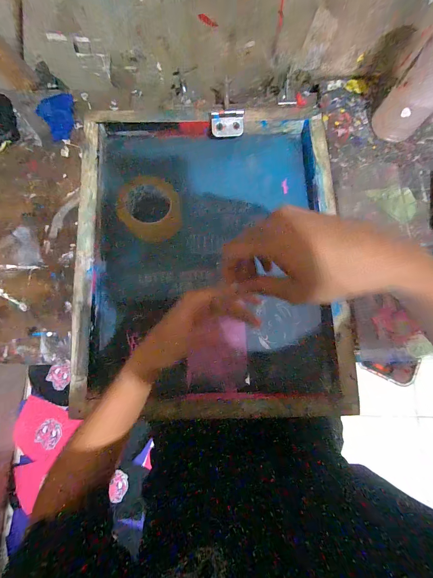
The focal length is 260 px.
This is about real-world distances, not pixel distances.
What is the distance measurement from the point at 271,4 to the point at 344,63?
0.18m

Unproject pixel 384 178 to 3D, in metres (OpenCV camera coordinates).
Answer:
(0.320, -0.210, 0.492)

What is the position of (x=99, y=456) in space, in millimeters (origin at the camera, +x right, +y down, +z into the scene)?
(-137, 197, 305)

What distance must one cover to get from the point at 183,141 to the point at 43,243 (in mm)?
326

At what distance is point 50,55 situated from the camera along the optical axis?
0.51 m

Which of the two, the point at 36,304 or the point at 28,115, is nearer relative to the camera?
the point at 36,304

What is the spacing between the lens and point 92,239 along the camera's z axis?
450 millimetres

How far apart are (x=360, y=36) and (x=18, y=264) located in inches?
29.89

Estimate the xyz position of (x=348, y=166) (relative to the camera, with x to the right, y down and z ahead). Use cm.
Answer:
(26.1, -24.1, 51.1)

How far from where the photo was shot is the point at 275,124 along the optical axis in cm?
48.8

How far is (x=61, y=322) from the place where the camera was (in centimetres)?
46.4

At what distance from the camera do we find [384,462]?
3.760 feet

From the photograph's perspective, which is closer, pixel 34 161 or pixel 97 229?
pixel 97 229

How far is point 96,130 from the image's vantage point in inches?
19.14

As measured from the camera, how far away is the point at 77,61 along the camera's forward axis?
518 mm

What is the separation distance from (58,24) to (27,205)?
13.08 inches

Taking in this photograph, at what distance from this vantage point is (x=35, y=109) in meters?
0.53

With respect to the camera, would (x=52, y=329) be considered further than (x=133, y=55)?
No

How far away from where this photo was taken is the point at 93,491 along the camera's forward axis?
0.28 metres

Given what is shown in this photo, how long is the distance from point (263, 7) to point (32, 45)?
43.2cm

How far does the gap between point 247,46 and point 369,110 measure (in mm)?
271
